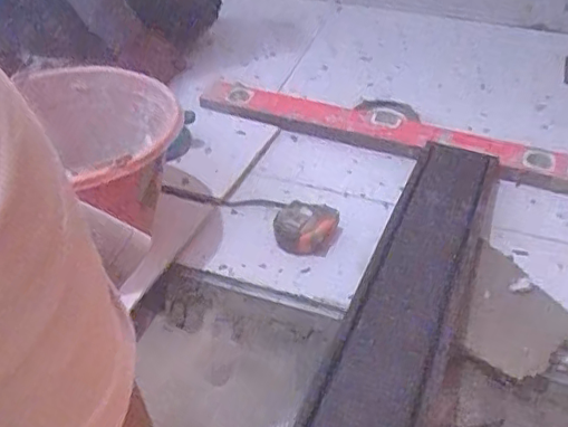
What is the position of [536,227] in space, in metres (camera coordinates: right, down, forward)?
(0.327, 0.018, 0.828)

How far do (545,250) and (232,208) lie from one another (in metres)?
0.401

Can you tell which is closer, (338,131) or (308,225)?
(308,225)

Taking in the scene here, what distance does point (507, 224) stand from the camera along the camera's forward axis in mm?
827

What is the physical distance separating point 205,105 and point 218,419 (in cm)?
55.0

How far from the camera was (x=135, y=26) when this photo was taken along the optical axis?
1.044 metres

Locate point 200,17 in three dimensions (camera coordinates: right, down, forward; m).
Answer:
(-0.147, -0.343, 1.094)

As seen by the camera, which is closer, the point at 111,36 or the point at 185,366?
the point at 185,366

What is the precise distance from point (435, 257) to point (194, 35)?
0.605m

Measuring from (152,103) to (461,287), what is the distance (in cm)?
42.4

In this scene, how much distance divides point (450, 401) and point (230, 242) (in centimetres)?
31.7

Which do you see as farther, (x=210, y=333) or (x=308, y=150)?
(x=308, y=150)

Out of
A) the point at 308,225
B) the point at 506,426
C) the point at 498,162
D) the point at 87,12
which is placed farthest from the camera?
the point at 87,12

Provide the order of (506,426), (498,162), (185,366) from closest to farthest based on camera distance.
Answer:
(506,426) → (185,366) → (498,162)

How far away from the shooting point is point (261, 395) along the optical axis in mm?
655

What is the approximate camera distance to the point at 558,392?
2.082 ft

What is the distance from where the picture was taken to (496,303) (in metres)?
0.691

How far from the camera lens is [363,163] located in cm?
91.7

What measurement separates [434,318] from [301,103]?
43.9 centimetres

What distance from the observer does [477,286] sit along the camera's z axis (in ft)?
2.316

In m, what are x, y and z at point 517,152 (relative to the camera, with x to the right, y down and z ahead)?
(0.328, -0.086, 0.897)

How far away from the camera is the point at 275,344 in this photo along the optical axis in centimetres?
70.1

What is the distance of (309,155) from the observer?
3.072ft
